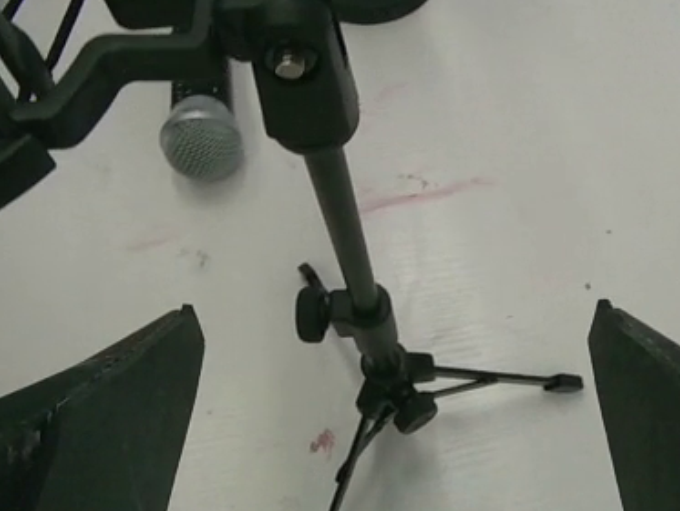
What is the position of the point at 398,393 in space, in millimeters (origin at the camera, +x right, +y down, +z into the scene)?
(27, 63, 332)

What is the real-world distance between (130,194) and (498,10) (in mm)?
298

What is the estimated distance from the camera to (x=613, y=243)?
17.04 inches

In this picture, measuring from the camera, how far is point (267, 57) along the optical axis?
138 millimetres

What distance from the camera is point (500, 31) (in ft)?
1.693

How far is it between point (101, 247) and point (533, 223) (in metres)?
0.280

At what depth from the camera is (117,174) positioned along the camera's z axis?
1.670 feet

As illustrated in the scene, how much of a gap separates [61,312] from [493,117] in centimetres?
30.8

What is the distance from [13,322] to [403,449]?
257 millimetres

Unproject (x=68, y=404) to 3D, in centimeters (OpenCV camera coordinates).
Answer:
(-3.7, 2.0, 10.2)

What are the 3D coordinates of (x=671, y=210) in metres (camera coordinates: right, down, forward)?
(0.212, -0.028, 0.436)

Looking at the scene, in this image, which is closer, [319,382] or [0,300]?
[319,382]

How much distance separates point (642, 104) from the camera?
472mm

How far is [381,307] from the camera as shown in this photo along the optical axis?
0.906 ft

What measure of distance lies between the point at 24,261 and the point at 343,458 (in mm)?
248

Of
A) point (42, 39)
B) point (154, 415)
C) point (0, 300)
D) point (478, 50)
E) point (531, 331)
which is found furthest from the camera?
point (42, 39)

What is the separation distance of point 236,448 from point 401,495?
0.320 ft

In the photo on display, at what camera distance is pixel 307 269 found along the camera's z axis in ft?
1.477

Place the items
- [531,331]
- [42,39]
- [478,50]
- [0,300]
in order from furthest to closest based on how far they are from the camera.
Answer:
[42,39]
[478,50]
[0,300]
[531,331]

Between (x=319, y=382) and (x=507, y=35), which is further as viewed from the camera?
(x=507, y=35)

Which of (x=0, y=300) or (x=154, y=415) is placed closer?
(x=154, y=415)

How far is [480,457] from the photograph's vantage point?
1.285 feet

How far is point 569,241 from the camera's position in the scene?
43.8 centimetres
